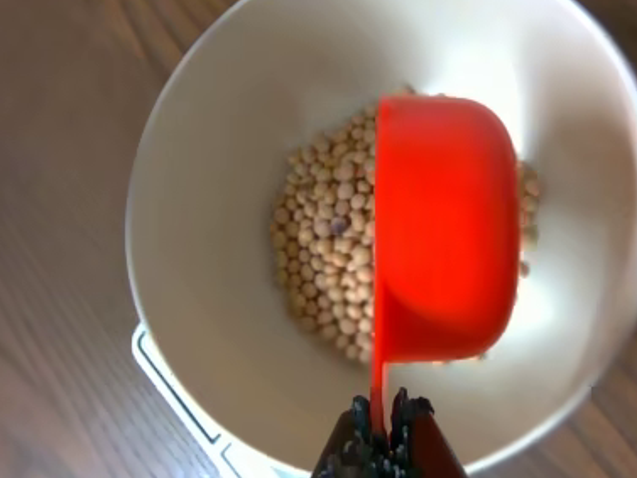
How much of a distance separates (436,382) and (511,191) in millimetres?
119

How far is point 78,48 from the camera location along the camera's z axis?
1.182 ft

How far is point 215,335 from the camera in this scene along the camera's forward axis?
20.1 cm

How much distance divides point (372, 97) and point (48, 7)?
261 millimetres

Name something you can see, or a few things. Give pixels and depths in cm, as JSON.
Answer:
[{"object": "red scoop", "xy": [446, 223], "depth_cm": 9.4}, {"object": "bowl", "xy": [200, 156], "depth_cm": 21.0}, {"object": "beans", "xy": [325, 244], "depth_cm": 22.6}]

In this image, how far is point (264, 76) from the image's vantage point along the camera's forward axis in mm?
213

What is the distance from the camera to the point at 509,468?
23.0cm

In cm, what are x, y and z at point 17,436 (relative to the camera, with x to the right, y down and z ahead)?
(-17.4, 11.6, 33.2)

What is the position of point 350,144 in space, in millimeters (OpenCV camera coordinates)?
(14, -40, 232)

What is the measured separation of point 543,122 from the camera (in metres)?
0.192

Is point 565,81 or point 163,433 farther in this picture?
point 163,433

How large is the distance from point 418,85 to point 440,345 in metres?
0.153

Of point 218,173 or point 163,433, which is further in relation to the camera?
point 163,433

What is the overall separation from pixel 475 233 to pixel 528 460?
0.177 metres

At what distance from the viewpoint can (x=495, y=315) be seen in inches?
3.79

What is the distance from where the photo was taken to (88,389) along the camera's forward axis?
1.045 feet

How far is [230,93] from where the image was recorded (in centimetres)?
20.9
